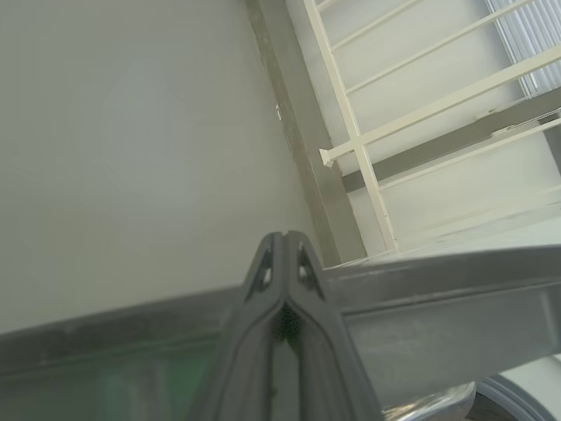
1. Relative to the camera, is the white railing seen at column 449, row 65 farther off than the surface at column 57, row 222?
yes
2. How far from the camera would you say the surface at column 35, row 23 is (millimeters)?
662 millimeters
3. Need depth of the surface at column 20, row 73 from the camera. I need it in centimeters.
62.8 centimeters
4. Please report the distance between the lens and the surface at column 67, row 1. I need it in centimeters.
72.7 centimeters
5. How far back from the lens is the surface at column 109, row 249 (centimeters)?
71.6 centimeters
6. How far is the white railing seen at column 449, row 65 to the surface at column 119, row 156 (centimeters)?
92.3 centimeters
